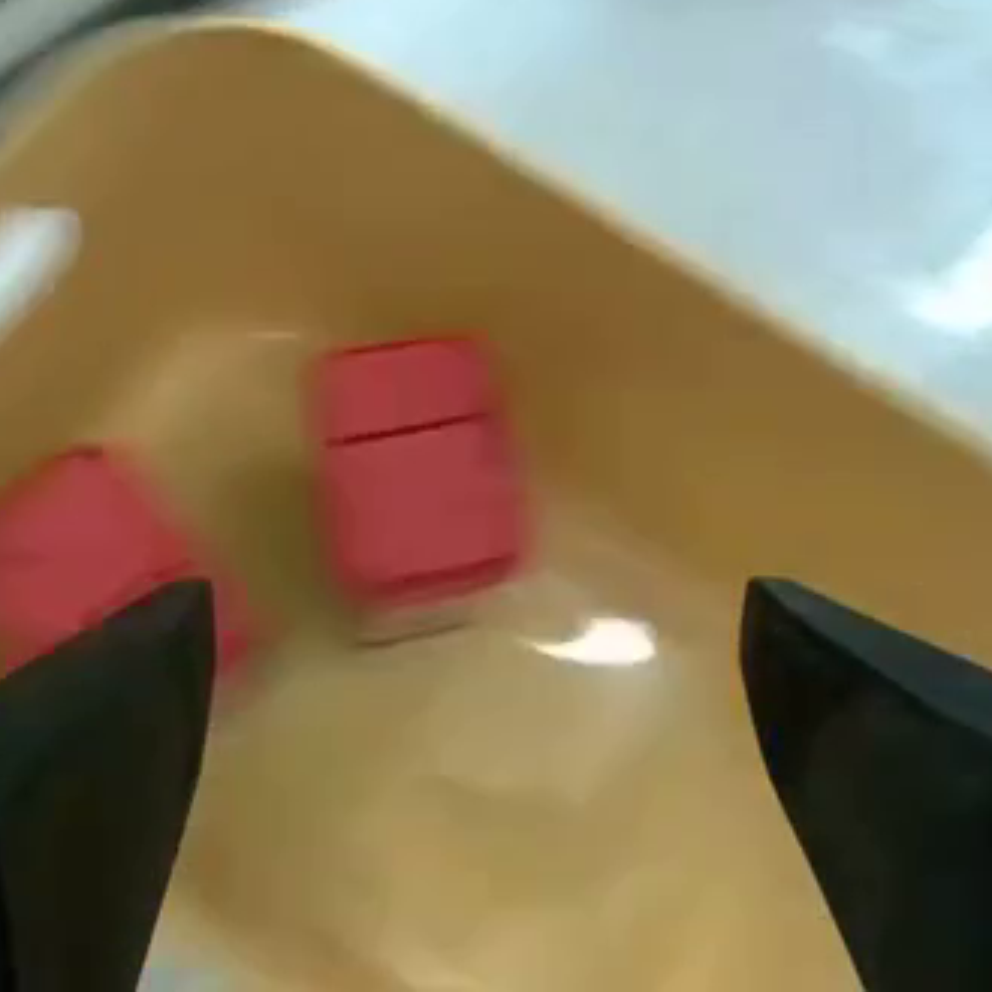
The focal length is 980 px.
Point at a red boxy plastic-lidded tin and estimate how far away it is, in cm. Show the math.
Position in the image: (423, 492)
Endpoints: (320, 501), (517, 471)
Apparent span = sqrt((517 - 320)^2 + (501 - 471)^2) = 199 px
Real span: about 4.7 cm
Distance = focal length * real span / apparent span = 980 * 4.7 / 199 = 23.1 cm
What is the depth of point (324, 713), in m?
0.293
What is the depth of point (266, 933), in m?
0.252
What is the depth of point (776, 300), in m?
0.354
